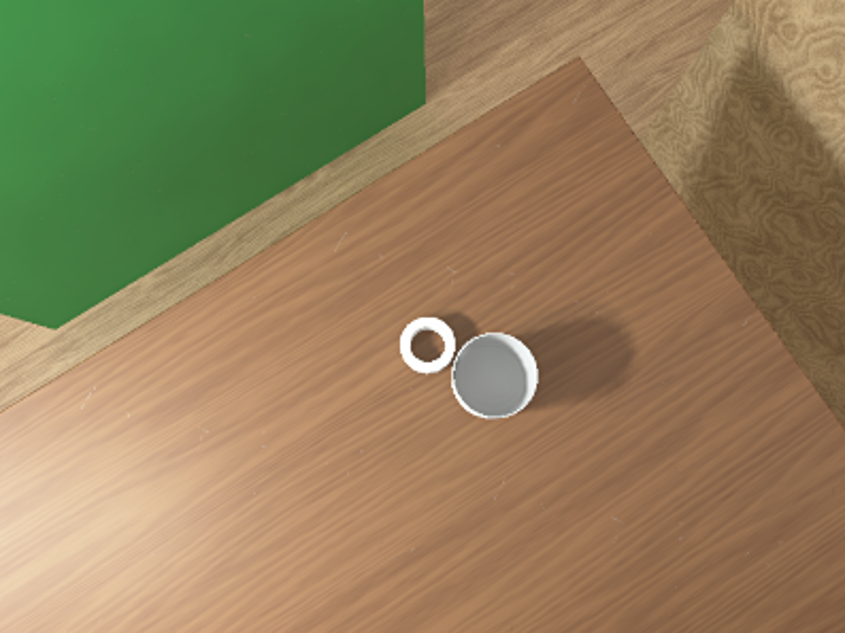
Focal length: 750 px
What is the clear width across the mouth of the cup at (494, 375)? Approx. 67 mm
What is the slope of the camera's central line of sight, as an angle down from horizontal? Approx. 80°
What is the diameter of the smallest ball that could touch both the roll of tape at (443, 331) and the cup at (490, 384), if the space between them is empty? Approx. 6 mm
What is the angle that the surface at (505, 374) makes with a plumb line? Approx. 90°
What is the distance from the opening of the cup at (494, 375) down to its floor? Approx. 61 mm
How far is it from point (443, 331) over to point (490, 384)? Approx. 63 mm
